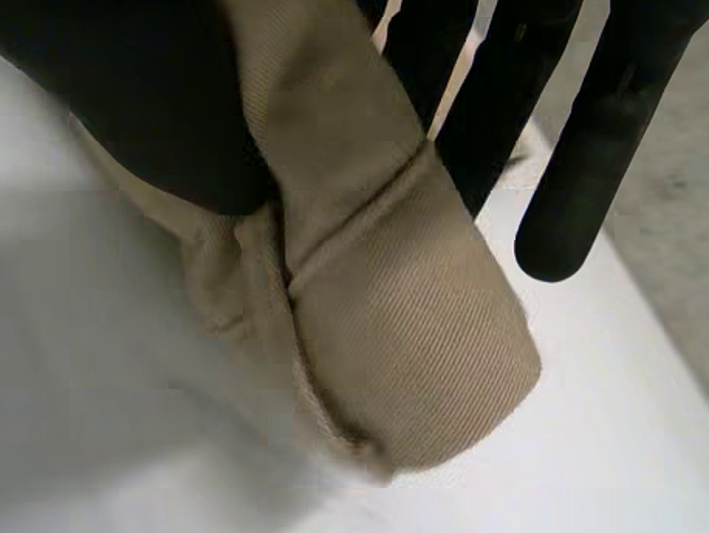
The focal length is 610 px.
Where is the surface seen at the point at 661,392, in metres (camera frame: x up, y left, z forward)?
(-0.099, -0.240, 0.472)

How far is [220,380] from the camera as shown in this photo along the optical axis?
0.157 meters

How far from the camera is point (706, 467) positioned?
0.465 meters

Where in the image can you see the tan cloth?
(398, 296)

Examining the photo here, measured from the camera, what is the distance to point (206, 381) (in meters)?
0.154

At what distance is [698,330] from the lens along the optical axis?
0.545 m

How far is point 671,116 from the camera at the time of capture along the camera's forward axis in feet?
1.759

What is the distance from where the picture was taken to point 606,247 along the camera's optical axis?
56.0cm

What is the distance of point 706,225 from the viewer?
1.742 ft

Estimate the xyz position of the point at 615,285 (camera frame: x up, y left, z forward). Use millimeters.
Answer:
(-17, -225, 524)

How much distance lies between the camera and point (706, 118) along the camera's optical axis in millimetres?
521
